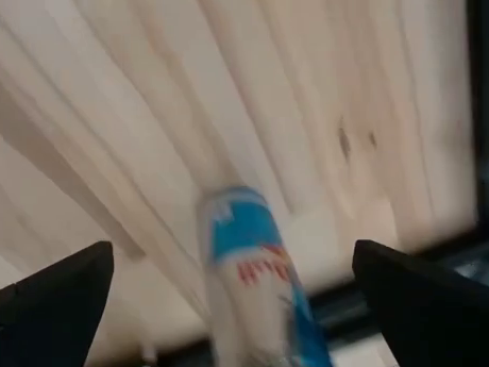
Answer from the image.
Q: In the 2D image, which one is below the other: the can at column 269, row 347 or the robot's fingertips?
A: the can at column 269, row 347
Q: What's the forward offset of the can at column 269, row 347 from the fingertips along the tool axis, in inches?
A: about 0.7 in
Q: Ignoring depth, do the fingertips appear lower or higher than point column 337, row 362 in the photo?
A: higher
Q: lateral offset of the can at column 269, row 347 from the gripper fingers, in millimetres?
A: 17 mm to the right
